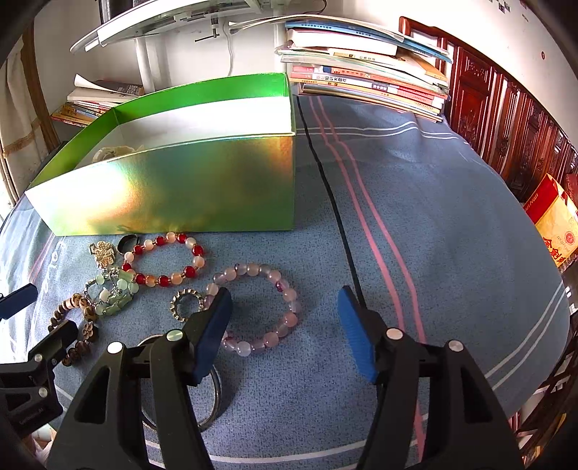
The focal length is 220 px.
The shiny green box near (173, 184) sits 0.12 m from the camera.
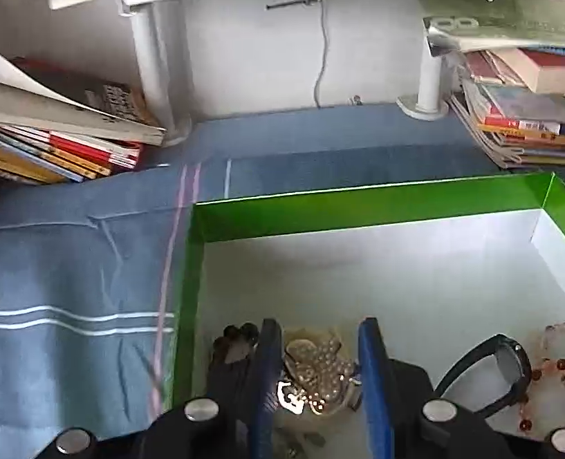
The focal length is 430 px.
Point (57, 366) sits 0.26 m from the camera.
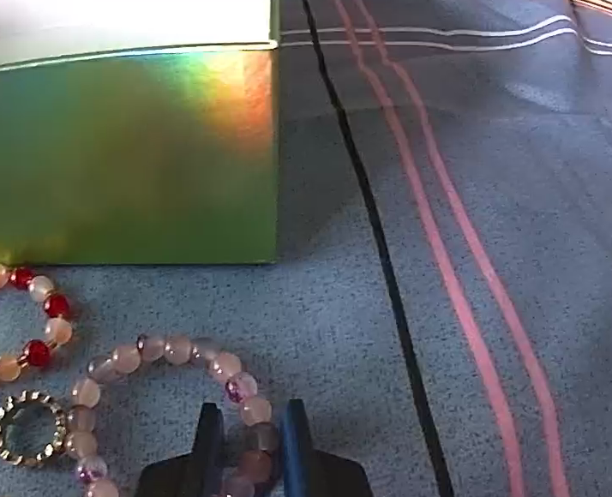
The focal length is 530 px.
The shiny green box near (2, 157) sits 0.12 m from the camera.
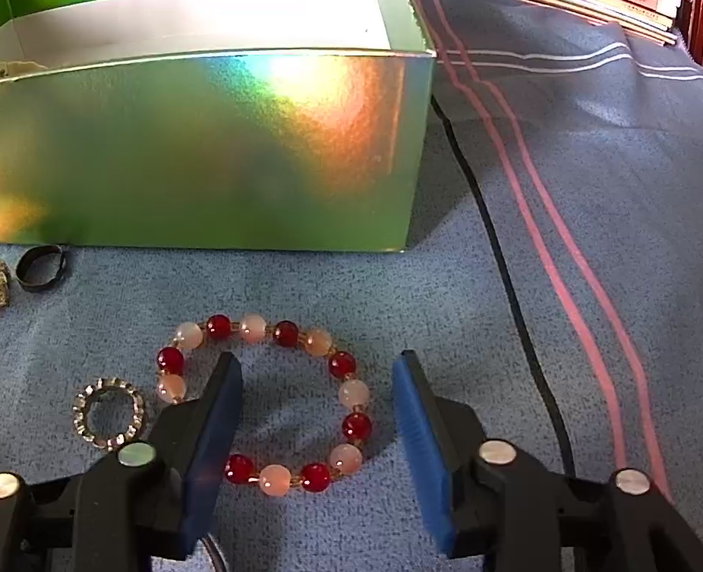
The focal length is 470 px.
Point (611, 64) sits 0.26 m from the camera.
